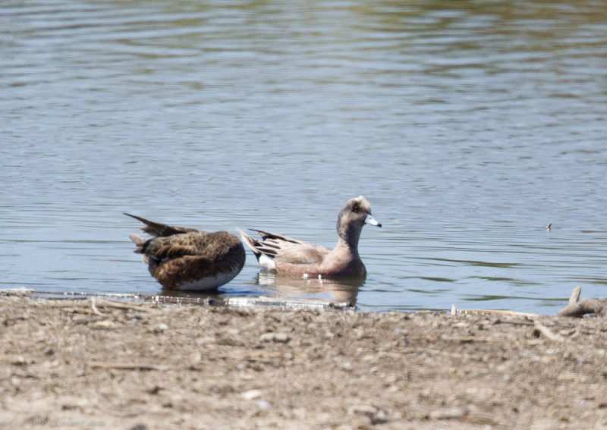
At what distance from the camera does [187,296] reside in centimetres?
1945

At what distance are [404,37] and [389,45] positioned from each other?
10.3 ft

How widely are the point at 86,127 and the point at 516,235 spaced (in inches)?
554

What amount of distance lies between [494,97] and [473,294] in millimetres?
24135

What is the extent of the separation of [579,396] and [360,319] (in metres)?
3.61

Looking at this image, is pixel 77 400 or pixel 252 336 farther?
pixel 252 336

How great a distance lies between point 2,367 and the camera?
12.0m

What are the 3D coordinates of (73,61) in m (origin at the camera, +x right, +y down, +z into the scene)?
(-5.56, -3.70, 52.56)

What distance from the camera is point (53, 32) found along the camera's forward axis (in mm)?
62219

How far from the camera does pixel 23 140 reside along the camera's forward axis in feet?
115

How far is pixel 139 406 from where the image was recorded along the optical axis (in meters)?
10.8

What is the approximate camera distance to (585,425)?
10766mm

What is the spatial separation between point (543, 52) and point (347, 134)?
72.1 feet

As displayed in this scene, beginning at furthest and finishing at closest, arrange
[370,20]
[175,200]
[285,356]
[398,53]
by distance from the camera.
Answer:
[370,20], [398,53], [175,200], [285,356]

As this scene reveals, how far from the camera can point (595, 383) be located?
12219mm

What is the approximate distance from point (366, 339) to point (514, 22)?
57.1 metres

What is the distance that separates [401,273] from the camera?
70.7 feet

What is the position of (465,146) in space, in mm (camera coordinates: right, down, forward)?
(2583, -1089, 34719)

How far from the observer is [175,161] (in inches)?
1284

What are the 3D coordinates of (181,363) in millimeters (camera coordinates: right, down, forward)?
(-694, 848, 12414)

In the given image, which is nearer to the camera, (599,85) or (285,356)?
(285,356)

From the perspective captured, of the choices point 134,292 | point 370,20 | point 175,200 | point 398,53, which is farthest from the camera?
point 370,20
